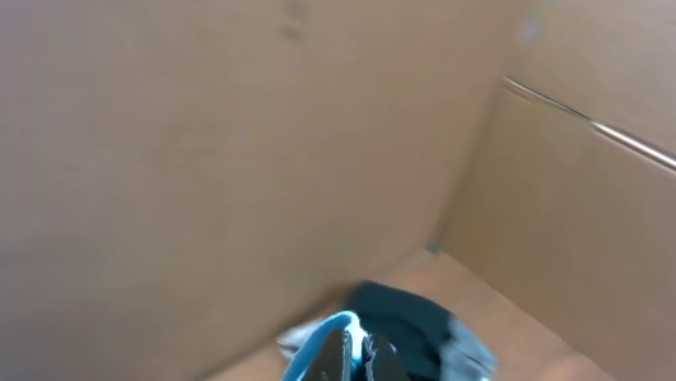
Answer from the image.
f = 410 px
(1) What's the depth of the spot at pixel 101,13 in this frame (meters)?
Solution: 0.289 meters
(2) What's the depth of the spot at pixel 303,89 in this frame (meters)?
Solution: 0.468 meters
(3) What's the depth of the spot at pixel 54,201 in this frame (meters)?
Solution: 0.339 meters
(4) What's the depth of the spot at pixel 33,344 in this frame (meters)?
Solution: 0.405 meters
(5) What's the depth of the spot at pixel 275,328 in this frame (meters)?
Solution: 0.751 meters
